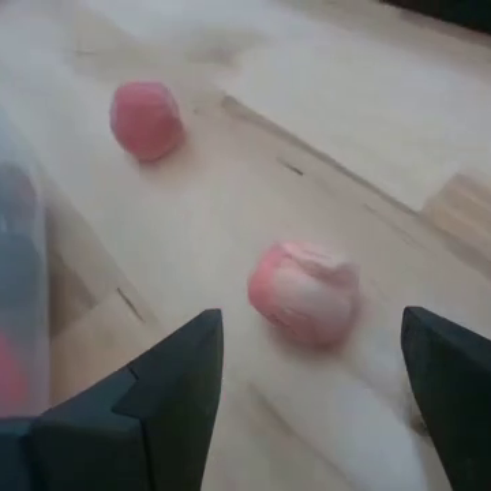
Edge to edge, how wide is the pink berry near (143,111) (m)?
about 0.029 m
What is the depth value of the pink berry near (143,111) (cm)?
about 18.6 cm
